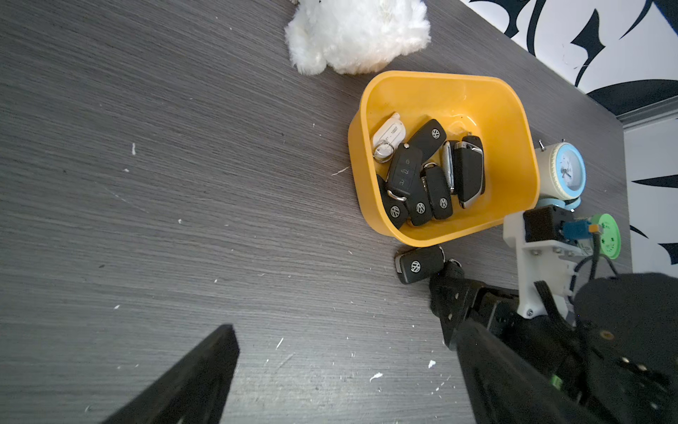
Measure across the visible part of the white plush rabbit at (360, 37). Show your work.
Physical size ≈ 15.9 cm
Opposite edges: (286, 37), (429, 37)
Size in the image = 429 - 286 = 143 px
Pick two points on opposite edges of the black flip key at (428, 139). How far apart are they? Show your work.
Physical size ≈ 3.5 cm
Opposite edges: (419, 129), (438, 149)
Size in the image = √((438 - 419)² + (149 - 129)²) = 28 px
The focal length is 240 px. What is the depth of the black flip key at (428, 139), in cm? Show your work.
Distance from the camera = focal length × physical size / size in the image = 240 × 3.5 / 28 = 30.0 cm
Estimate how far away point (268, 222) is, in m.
0.24
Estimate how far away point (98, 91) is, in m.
0.20
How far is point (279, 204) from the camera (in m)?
0.24
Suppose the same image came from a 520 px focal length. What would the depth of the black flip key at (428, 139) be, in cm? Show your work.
Distance from the camera = focal length × physical size / size in the image = 520 × 3.5 / 28 = 65.0 cm
